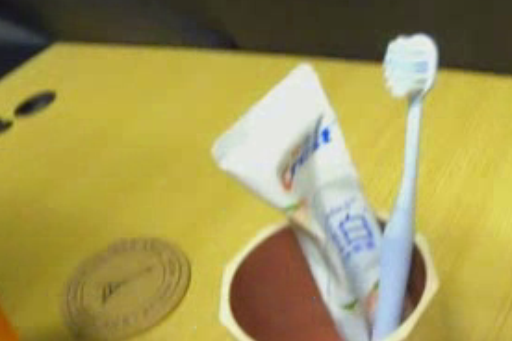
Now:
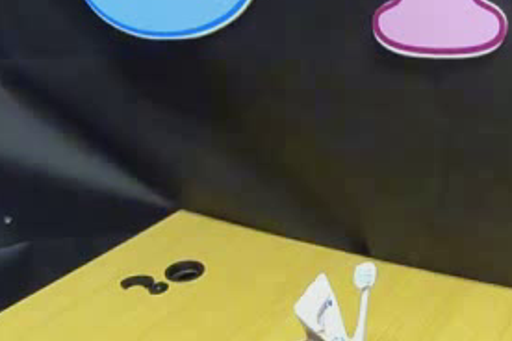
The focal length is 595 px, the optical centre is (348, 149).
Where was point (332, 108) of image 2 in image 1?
out of view
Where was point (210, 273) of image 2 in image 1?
[61, 100]
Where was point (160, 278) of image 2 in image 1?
[9, 117]
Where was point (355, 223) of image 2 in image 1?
[203, 9]
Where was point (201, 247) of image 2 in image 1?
[59, 75]
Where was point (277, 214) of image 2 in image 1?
[126, 22]
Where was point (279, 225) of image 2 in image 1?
[136, 37]
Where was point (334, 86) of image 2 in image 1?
out of view
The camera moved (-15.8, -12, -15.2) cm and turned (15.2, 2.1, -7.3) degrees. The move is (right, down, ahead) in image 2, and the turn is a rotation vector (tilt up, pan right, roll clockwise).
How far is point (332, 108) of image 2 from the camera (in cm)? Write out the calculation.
Same point in image 1: out of view, so can't triangulate
Depth by eye: about 60.5 cm
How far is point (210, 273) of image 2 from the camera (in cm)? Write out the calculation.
Same point in image 1: (61, 100)
Lens distortion: too large to triangulate
Depth by eye: about 75.2 cm
